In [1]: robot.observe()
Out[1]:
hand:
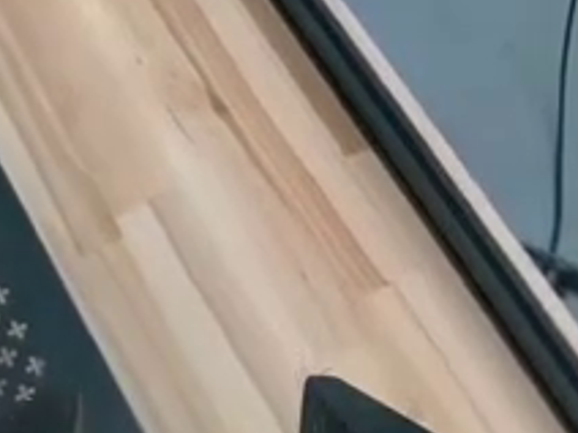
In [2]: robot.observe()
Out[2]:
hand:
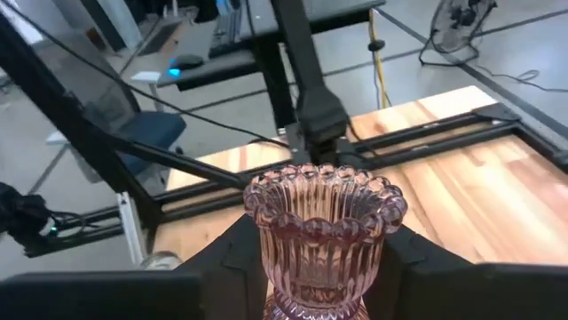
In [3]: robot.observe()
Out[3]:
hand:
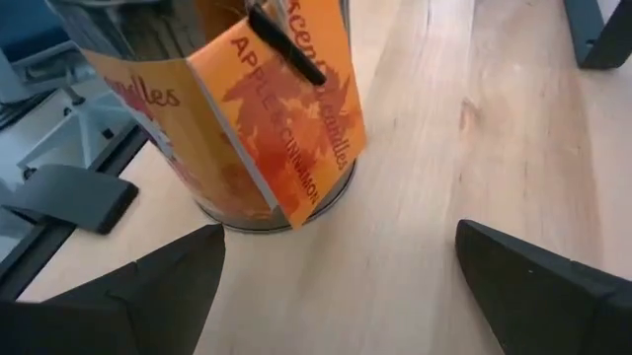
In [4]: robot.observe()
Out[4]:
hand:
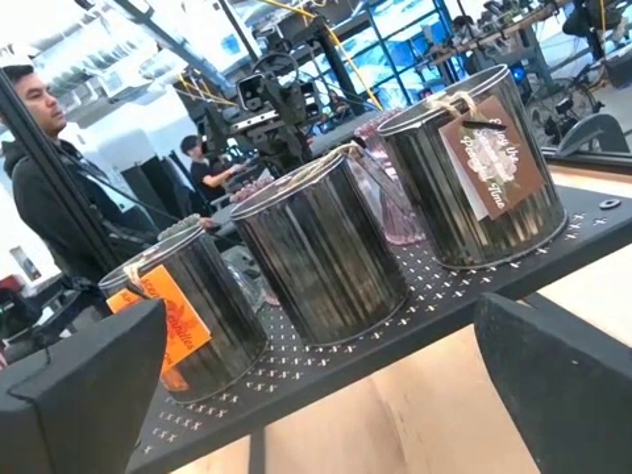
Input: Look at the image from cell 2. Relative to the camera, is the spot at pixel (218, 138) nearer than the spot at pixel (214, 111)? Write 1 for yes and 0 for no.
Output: 1
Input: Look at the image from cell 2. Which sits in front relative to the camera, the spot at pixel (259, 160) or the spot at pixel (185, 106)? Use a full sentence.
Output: Looking at the spot at pixel (259, 160) and the spot at pixel (185, 106), what sits nearer the lens is the spot at pixel (259, 160).
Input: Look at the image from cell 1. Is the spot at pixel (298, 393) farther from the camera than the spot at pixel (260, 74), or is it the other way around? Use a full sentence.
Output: Out of the spot at pixel (298, 393) and the spot at pixel (260, 74), the one further from the camera is the spot at pixel (260, 74).
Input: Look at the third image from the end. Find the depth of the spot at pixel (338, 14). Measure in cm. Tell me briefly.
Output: The depth of the spot at pixel (338, 14) is 87.3 cm.
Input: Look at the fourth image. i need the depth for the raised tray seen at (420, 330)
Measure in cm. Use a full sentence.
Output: Seen from the camera, the raised tray seen at (420, 330) lies at a depth of 21.5 cm.
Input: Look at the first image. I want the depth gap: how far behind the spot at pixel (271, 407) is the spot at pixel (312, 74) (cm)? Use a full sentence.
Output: The spot at pixel (312, 74) is farther from the camera than the spot at pixel (271, 407) by 9.0 cm.
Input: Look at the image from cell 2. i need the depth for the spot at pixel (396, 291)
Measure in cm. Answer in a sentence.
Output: The distance from the camera to the spot at pixel (396, 291) comes out to 6.4 cm.
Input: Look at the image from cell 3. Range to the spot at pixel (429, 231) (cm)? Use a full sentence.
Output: In camera coordinates, the spot at pixel (429, 231) has a depth of 11.7 cm.
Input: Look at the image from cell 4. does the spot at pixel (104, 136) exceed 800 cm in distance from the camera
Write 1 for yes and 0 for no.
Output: 0
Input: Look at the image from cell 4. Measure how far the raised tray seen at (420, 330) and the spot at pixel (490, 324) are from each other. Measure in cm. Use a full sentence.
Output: The distance separating the raised tray seen at (420, 330) and the spot at pixel (490, 324) is roughly 11.6 cm.
